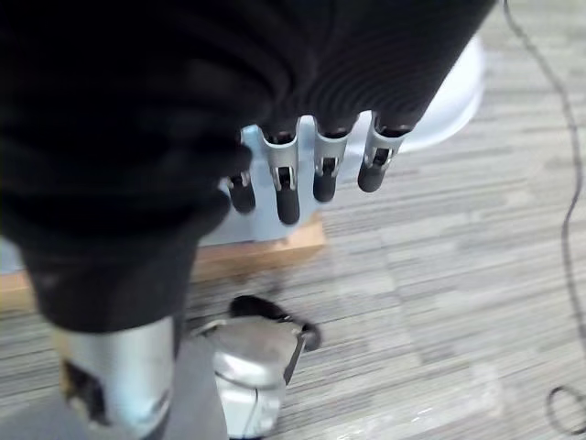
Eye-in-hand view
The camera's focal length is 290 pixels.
What's the camera-distance offset of the point at (x=454, y=181) beyond the point at (x=521, y=422)? Reply in plain English.
The point at (x=454, y=181) is farther by 0.135 metres.
Determine the distance from the point at (x=431, y=403) to the point at (x=425, y=288). Reply in plain English.
0.218 metres or so.
What distance is the point at (x=502, y=347) from the camera at? Reply in plain English.
The depth is 0.599 metres.
Answer this for the image: the point at (x=289, y=103) closer to the camera than the point at (x=431, y=403)?
yes
